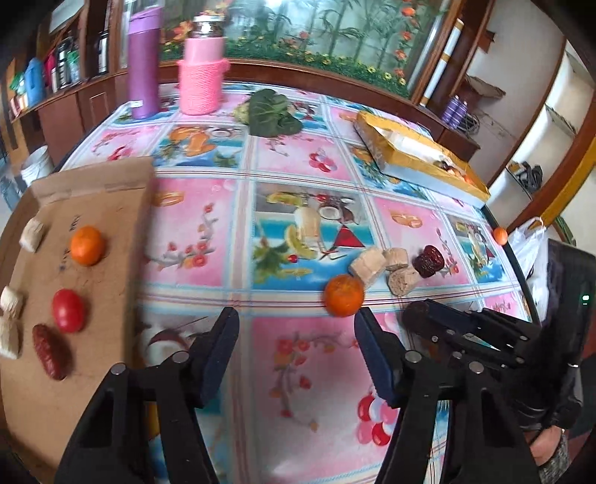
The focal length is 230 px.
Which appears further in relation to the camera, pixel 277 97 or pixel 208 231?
pixel 277 97

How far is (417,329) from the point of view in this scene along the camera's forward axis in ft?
0.517

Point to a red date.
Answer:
(50,352)

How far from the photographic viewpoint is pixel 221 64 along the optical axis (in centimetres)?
26.4

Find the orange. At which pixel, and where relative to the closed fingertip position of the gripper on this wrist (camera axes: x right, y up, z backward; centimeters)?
(344,295), offset (3.4, 0.3, -2.8)

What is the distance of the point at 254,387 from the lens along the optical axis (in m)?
0.129

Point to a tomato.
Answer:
(68, 310)

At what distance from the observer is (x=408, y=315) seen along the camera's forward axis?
0.173m

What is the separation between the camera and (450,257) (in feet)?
0.826

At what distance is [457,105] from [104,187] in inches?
66.26

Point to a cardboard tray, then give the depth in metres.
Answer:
[112, 209], 0.174 metres

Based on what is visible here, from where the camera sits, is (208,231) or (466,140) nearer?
(208,231)

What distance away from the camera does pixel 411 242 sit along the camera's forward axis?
24.6cm

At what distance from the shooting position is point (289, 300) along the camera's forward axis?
17.2cm

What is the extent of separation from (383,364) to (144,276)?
17.4 centimetres

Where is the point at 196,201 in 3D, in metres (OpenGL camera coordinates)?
(-0.099, 0.048, -0.208)

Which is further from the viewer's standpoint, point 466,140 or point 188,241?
point 466,140

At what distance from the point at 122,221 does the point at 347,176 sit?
271mm

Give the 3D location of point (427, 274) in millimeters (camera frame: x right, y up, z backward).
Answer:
(138, -26, -214)

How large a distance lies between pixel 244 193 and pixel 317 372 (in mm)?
181

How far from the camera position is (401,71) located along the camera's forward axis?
95.9cm
